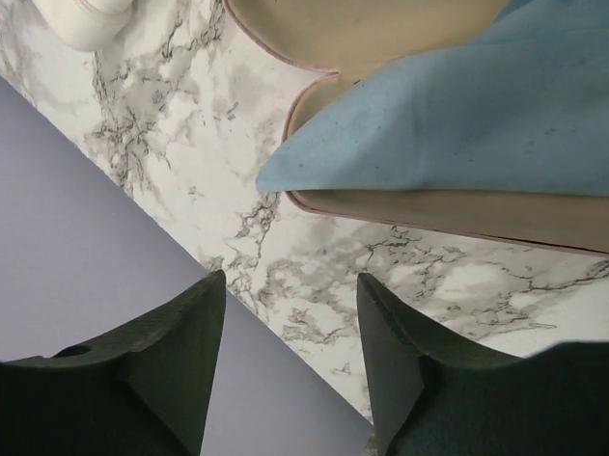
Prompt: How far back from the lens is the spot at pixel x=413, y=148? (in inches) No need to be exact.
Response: It's 6 in away.

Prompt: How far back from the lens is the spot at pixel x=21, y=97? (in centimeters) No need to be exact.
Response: 41 cm, roughly.

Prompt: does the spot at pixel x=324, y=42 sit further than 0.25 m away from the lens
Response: No

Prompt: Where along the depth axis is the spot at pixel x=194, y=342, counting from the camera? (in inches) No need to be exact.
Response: The camera is 4 in from the spot at pixel x=194, y=342.

